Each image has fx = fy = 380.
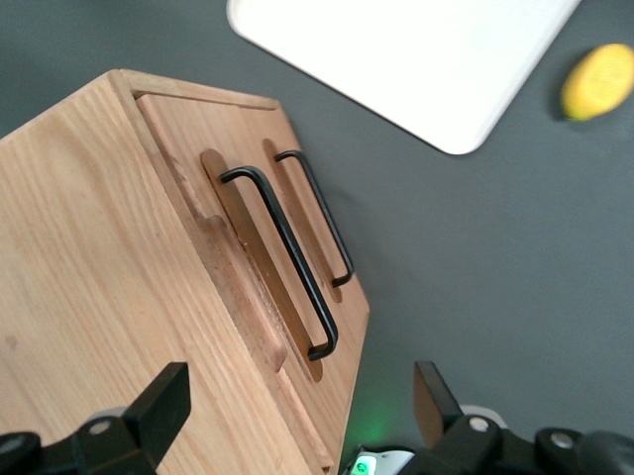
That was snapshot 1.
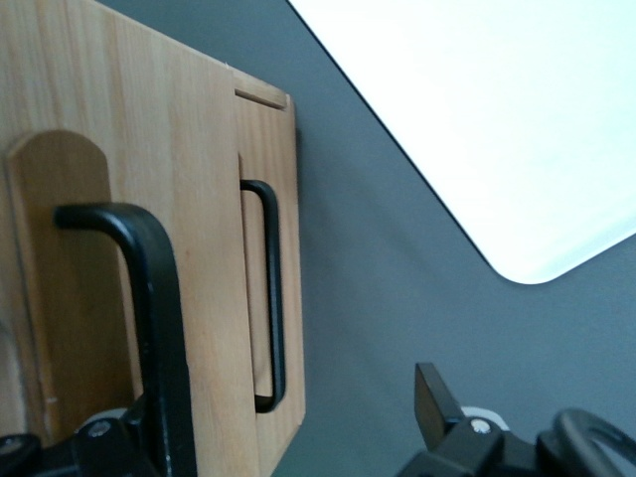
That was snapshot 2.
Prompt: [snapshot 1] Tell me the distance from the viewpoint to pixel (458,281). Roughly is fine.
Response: 0.56 meters.

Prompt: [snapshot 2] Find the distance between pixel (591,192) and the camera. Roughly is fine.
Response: 0.31 meters.

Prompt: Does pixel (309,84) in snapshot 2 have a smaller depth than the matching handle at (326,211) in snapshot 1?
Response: Yep.

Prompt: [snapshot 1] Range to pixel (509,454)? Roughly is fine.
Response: 0.09 meters.

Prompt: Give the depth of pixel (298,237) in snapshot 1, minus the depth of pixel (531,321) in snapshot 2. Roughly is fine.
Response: 0.07 meters.

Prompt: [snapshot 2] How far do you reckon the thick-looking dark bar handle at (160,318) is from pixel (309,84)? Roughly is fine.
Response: 0.31 meters.

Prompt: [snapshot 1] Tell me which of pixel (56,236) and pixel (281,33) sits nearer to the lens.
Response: Pixel (56,236).

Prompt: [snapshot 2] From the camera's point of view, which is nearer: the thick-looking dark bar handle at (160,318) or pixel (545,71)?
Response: The thick-looking dark bar handle at (160,318).

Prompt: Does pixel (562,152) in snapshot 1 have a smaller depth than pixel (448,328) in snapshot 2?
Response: Nope.

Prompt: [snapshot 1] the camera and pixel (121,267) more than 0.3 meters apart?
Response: Nope.

